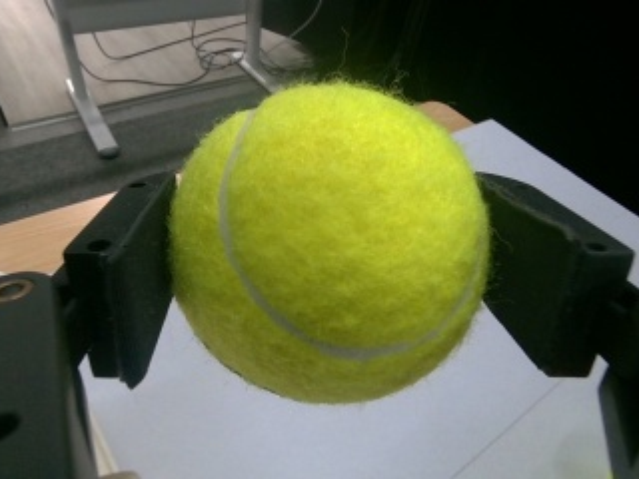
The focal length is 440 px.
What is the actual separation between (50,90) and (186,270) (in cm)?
201.6

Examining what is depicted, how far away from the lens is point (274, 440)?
0.962 ft

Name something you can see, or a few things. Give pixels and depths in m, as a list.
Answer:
- held ball (326,240): 0.075 m

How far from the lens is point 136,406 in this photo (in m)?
0.288

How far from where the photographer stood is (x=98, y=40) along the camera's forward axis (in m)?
2.032

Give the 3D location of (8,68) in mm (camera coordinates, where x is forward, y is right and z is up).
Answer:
(1746, -1313, 722)

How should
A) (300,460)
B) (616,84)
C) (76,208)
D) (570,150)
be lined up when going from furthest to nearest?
(570,150)
(616,84)
(76,208)
(300,460)

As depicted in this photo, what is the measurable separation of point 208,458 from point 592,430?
0.293 m

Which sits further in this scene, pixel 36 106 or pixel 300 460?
pixel 36 106

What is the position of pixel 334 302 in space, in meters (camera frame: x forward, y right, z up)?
(0.076, 0.002, -0.011)

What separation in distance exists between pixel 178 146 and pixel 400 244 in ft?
5.416

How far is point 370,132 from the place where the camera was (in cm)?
8.1

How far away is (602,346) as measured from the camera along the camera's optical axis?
3.25 inches

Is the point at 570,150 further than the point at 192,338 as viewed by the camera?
Yes

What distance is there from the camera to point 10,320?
0.063 metres

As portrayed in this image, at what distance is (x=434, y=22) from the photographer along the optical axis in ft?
4.903

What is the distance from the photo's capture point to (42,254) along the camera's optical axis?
0.392m

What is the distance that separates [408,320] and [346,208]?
2.3 centimetres
